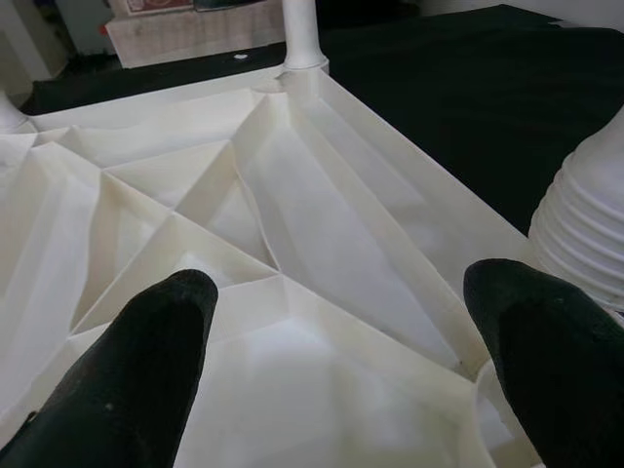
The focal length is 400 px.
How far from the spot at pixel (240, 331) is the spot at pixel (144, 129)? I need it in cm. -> About 26 cm.
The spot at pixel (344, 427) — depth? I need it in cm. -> The spot at pixel (344, 427) sits about 16 cm away.
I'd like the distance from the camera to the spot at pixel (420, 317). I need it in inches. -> Somewhere near 7 in.
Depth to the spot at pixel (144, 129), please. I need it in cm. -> The camera is 36 cm from the spot at pixel (144, 129).
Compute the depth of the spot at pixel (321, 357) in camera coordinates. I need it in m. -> It's about 0.18 m away.
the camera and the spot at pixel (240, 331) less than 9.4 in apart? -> Yes.
